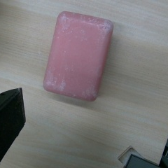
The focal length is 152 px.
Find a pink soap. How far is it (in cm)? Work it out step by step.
Position in the image: (78, 54)
Endpoints: (69, 96), (87, 15)
Size in the image = sqrt((87 - 69)^2 + (96 - 15)^2) = 83 px
True size ≈ 7.4 cm
Depth = focal length * true size / size in the image = 152 * 7.4 / 83 = 13.6 cm
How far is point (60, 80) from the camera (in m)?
0.14
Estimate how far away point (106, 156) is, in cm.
17.0
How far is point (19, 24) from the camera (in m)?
0.17
